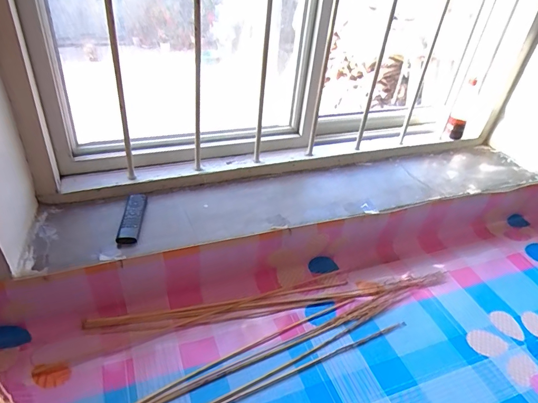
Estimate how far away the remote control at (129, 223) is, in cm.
92.7
